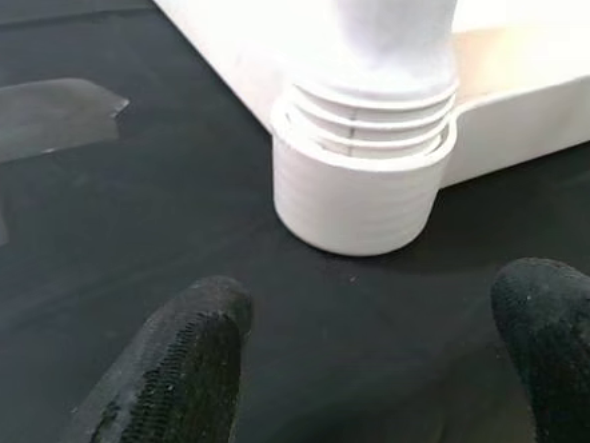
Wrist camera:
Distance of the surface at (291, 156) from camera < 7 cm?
no

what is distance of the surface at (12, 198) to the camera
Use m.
0.202

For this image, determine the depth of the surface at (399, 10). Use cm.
13.9

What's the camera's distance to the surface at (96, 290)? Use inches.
6.7

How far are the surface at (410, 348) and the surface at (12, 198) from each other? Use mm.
150

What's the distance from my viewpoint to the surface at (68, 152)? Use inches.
8.9

